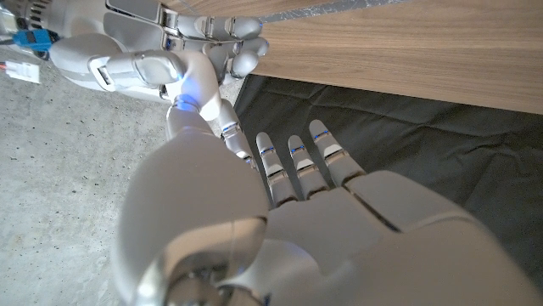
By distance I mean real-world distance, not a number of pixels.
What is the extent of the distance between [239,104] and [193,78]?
0.721 meters

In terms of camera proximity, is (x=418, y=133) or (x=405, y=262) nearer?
(x=405, y=262)

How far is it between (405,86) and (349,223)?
0.449 metres

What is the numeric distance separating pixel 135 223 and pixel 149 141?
815mm

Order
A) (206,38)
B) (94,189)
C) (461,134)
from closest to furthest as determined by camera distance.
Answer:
1. (206,38)
2. (461,134)
3. (94,189)

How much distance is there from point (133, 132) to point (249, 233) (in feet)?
2.639

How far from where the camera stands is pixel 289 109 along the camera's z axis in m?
0.642

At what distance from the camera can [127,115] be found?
0.653 meters

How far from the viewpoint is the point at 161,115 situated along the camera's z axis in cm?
73.1

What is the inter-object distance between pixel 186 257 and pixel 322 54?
0.456m

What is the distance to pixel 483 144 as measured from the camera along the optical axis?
1.165 ft

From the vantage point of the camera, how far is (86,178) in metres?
0.633

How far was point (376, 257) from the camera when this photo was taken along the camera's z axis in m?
0.052

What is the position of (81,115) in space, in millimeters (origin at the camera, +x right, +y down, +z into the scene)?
(-564, -119, 571)

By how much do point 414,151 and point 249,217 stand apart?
0.493 metres

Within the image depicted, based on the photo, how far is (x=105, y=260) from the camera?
762 mm

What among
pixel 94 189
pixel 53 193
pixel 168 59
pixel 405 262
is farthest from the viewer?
pixel 94 189

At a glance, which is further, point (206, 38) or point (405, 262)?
point (206, 38)

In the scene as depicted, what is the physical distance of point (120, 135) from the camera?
660 mm

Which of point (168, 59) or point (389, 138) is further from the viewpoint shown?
point (389, 138)

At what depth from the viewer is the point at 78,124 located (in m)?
0.575

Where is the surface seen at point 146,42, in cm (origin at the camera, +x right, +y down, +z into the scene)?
(-11.8, -10.3, 18.3)

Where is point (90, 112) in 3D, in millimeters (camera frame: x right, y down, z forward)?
(-548, -129, 584)
